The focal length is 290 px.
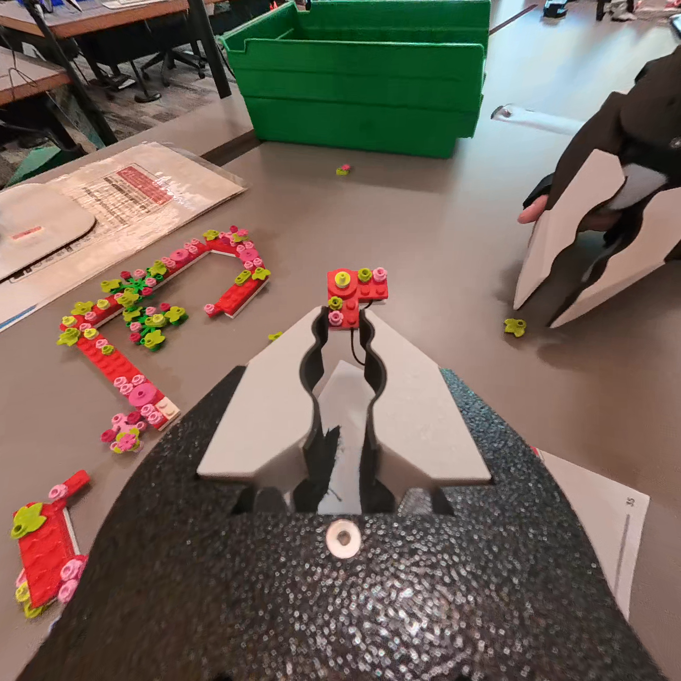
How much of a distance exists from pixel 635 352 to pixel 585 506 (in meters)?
0.120

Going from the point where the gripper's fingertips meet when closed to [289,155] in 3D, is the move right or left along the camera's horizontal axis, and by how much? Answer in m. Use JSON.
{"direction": "left", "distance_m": 0.067}

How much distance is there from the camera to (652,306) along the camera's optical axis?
218mm

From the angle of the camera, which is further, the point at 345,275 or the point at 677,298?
the point at 677,298

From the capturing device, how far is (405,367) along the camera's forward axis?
0.312 feet

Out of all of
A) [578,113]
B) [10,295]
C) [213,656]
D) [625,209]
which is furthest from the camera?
[578,113]

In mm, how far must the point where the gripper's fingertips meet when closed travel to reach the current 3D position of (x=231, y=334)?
108

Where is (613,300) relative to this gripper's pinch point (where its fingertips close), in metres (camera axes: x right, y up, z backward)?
(0.212, 0.016, -0.070)

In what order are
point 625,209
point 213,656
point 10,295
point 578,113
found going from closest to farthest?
point 213,656 → point 625,209 → point 10,295 → point 578,113

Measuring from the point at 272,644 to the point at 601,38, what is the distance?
124.3 cm

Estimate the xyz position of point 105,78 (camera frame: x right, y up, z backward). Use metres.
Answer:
(-2.345, 2.621, -2.855)

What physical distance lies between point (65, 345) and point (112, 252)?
0.107 meters

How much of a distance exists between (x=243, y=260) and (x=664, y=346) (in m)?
0.321

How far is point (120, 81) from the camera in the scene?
2.888 metres

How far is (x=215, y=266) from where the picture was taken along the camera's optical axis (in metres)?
0.262

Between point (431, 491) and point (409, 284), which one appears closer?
point (431, 491)

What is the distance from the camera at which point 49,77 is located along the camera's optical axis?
3.256 ft

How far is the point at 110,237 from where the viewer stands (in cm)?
29.0

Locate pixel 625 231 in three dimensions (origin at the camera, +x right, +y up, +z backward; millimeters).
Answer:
(183, 70, -183)

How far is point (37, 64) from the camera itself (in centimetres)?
109.3

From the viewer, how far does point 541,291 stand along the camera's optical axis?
23.1cm

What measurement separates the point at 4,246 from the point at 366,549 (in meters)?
0.430

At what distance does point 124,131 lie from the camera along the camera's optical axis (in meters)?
2.338

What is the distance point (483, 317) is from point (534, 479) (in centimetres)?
17.6

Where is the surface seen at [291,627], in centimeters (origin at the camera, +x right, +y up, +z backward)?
(-0.7, -4.1, -4.0)

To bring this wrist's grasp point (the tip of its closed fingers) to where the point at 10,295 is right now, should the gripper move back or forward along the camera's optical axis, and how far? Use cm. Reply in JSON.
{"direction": "forward", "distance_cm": 9.9}

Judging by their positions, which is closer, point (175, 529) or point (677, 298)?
point (175, 529)
